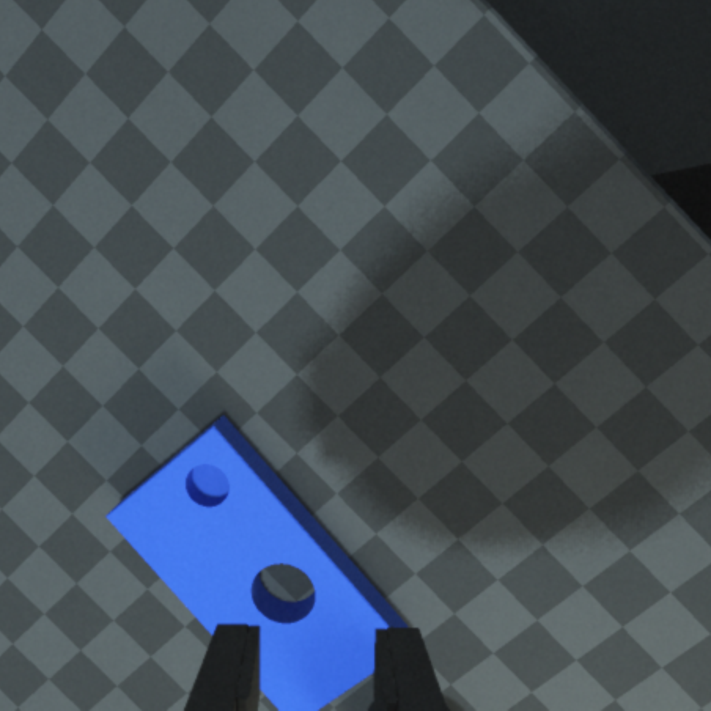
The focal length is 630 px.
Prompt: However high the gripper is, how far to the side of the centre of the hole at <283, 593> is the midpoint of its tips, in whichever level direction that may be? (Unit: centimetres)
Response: 5 centimetres

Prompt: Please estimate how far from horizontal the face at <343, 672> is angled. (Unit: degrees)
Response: 0°

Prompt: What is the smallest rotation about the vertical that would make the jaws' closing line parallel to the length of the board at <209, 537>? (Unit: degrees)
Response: 48°

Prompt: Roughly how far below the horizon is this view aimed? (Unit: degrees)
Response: 78°

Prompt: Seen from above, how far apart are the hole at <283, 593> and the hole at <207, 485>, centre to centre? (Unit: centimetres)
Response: 5 centimetres

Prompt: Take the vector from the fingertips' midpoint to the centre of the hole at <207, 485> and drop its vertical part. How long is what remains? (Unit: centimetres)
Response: 5 centimetres

